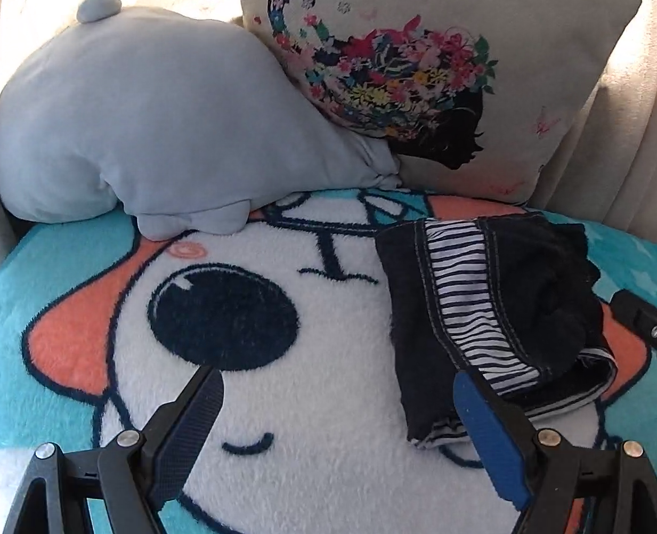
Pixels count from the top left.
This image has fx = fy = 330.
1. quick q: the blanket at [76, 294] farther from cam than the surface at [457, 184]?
no
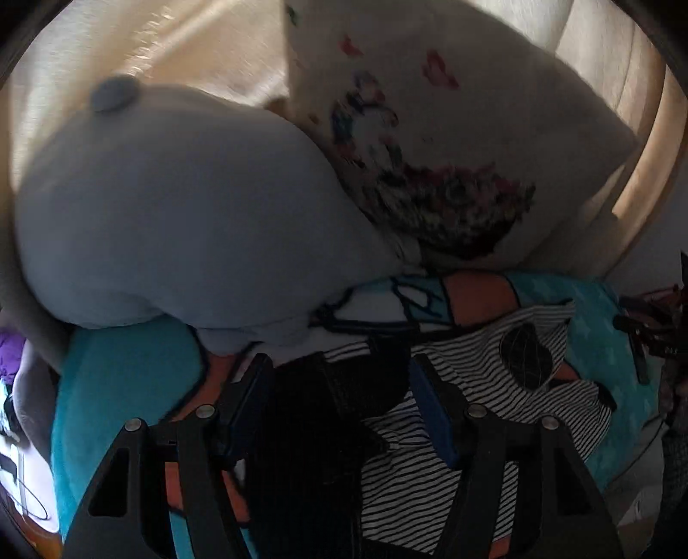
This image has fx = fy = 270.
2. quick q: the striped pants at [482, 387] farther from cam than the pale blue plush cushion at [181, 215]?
yes
